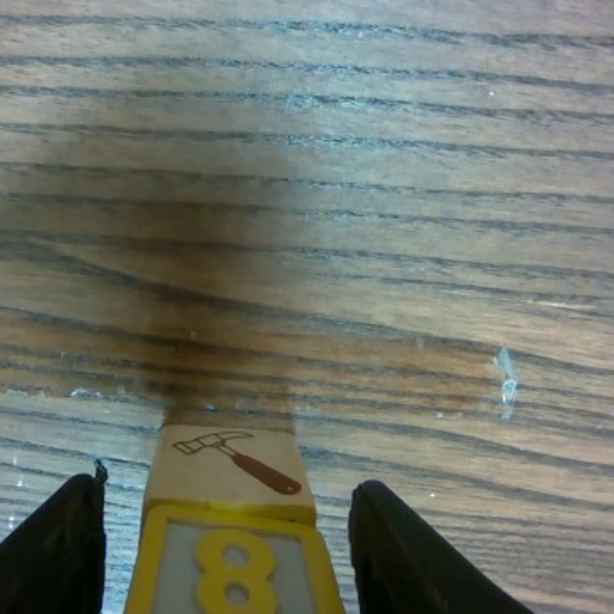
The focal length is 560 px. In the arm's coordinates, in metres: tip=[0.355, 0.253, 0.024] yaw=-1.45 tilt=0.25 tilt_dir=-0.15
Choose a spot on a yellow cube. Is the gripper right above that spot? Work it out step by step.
Yellow cube: pixel (225, 563)
Going straight down, the gripper lands at: (240, 507)
Gap right in the image ≈ -0.004 m
Gap up in the image ≈ 0.002 m
Image right, in the arm's axes = (cos(yaw), sin(yaw)) = (cos(-1.45), sin(-1.45)) = (0.121, -0.993)
Image up, in the arm's axes = (-sin(yaw), cos(yaw)) = (0.993, 0.121)
Move = gap right * image right + gap up * image up = -0.004 * (0.121, -0.993) + 0.002 * (0.993, 0.121) = (0.002, 0.004) m
Target = tip + move = (0.355, 0.253) + (0.002, 0.004) = (0.357, 0.257) m
Length of the move = sqrt(0.002^2 + 0.004^2) = 0.004 m
Lined up (within 0.02 m)? 0.004 < 0.02, so yes
